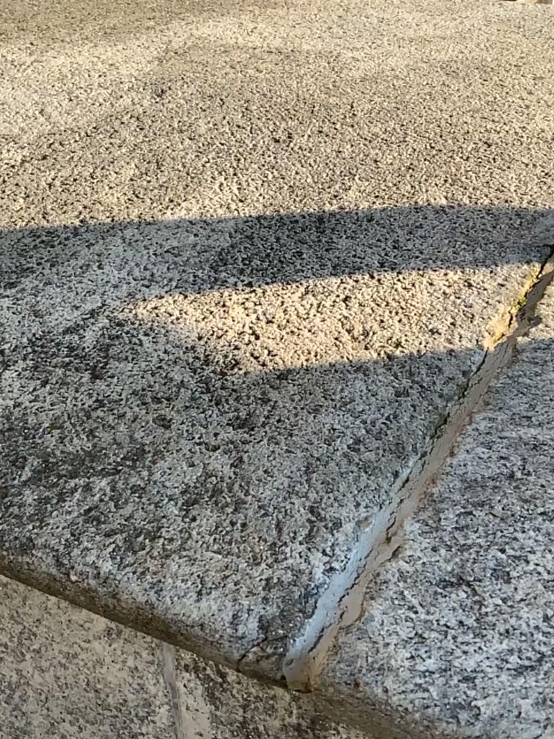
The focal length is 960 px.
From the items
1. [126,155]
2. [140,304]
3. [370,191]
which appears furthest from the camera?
[126,155]

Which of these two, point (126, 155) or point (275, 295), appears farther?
point (126, 155)

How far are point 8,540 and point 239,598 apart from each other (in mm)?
141

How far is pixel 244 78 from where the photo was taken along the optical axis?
47.6 inches

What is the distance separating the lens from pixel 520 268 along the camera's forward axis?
0.76 metres

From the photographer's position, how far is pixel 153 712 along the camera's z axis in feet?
2.58

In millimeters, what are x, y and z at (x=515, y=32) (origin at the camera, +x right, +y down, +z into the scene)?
(356, -502, 1409)

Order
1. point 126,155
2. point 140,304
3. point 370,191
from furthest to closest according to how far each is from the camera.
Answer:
point 126,155 > point 370,191 > point 140,304

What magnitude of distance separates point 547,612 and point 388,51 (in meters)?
1.01

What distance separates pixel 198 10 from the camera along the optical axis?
159cm

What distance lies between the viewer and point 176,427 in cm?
61

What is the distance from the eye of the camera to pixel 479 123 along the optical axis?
40.5 inches

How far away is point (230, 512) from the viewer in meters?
0.54

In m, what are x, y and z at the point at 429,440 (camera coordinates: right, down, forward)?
(0.09, 0.04, 0.59)

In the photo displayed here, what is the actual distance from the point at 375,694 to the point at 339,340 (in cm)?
29

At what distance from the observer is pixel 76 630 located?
30.4 inches

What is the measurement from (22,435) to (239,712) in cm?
27

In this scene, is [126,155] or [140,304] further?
[126,155]

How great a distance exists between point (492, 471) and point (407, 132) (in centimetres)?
55

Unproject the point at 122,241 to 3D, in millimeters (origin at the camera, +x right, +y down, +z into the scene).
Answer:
(-133, -110, 831)

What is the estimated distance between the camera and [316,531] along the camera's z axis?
528 mm

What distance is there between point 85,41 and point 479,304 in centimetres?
92
